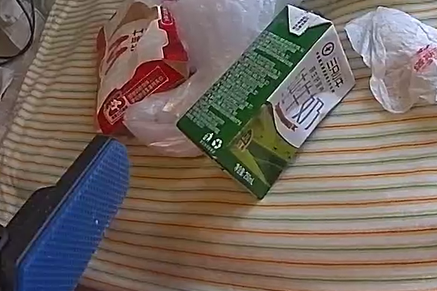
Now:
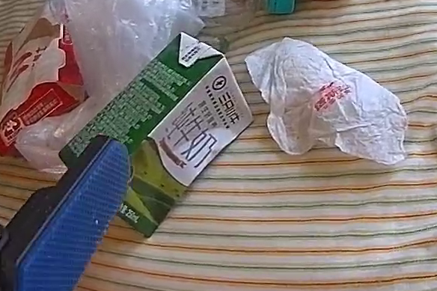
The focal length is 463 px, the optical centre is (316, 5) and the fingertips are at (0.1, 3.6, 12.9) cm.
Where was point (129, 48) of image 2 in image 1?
[237, 22]
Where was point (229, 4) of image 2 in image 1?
out of view
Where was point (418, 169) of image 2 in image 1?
out of view
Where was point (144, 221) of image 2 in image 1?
[258, 183]
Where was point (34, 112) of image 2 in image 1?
[138, 90]
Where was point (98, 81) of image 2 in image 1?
[206, 56]
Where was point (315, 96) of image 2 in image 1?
[413, 57]
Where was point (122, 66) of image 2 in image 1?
[231, 40]
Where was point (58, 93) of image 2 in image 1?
[164, 70]
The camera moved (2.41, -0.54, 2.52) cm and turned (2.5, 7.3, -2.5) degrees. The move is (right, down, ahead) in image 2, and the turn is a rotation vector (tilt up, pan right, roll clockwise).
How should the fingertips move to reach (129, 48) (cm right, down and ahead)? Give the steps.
In image 1: (237, 22)
Lens distortion: too large to triangulate
Depth: about 26.5 cm
Right of the camera: about -11.4 cm
Down from the camera: about 2.6 cm
From the fingertips = (right, down, depth) - fingertips = (-11.4, 2.6, 26.5) - (0.1, 3.6, 12.9) = (-11.5, -1.0, 13.6) cm
Between the fingers? no
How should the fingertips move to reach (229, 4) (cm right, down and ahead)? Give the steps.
In image 1: out of view, so can't triangulate
Depth: about 33.7 cm
Right of the camera = (x - centre x) * depth / focal length = (229 - 316) * 33.7 / 463 = -6.3 cm
Down from the camera = (y - centre y) * depth / focal length = (4 - 5) * 33.7 / 463 = -0.1 cm
From the fingertips = (right, down, depth) - fingertips = (-6.3, -0.1, 33.7) - (0.1, 3.6, 12.9) = (-6.4, -3.7, 20.8) cm
Between the fingers? no
